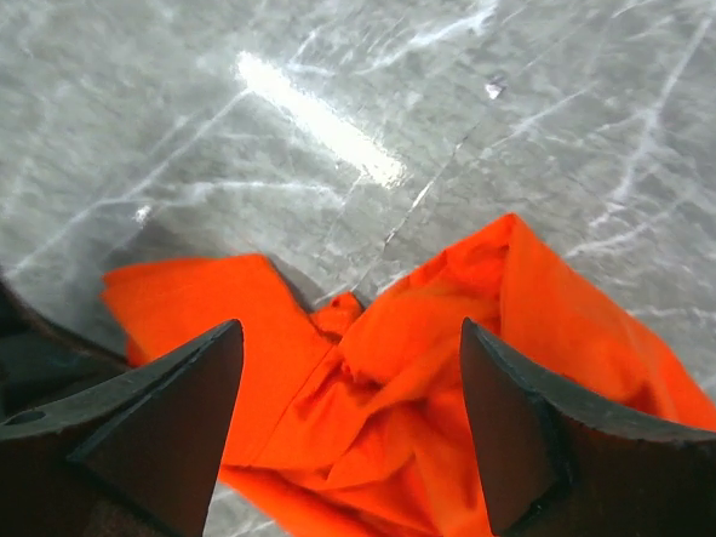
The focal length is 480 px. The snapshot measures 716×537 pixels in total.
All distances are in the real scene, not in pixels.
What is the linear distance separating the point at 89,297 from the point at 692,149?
37.7 centimetres

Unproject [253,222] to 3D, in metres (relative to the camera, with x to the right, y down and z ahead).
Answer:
(-0.064, -0.028, 0.295)

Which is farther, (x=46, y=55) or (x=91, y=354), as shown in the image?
(x=46, y=55)

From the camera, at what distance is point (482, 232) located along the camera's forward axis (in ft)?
0.882

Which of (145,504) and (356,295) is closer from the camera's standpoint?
(145,504)

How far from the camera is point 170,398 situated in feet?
0.311

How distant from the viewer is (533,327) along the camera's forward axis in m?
0.214

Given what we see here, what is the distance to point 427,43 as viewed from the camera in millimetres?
276

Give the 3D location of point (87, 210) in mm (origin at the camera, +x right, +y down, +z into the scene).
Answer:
(-174, -37, 307)

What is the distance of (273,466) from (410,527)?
0.082 metres

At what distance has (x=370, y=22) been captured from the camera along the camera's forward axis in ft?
0.914

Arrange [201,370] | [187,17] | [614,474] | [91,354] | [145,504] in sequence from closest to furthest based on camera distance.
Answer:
1. [614,474]
2. [145,504]
3. [201,370]
4. [91,354]
5. [187,17]

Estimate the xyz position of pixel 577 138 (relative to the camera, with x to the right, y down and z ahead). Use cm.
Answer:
(12.6, -7.4, 27.0)

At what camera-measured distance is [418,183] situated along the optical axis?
0.924ft

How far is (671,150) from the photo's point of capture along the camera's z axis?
0.264 metres

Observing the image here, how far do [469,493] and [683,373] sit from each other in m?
0.124

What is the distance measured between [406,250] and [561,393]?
0.202 m

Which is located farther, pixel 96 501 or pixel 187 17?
pixel 187 17

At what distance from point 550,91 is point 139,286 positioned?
0.841 ft

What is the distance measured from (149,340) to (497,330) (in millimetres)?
183

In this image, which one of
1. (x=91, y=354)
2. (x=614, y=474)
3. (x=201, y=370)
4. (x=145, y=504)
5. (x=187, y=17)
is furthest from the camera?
(x=187, y=17)

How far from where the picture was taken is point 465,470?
0.694 ft

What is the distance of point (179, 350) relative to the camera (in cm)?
11.4
